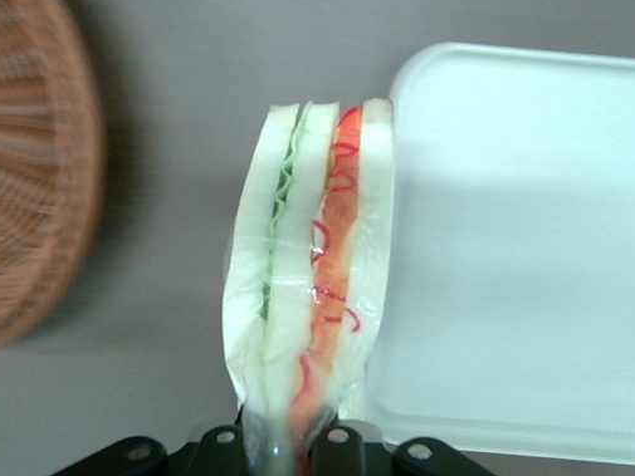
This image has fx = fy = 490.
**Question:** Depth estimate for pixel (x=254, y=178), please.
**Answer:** 15 cm

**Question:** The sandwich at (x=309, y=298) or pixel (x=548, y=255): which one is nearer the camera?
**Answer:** the sandwich at (x=309, y=298)

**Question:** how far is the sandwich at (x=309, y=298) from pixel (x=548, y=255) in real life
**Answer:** 23 cm

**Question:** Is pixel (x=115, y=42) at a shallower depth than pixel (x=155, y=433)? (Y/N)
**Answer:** Y

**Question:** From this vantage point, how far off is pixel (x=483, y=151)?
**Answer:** 29 cm

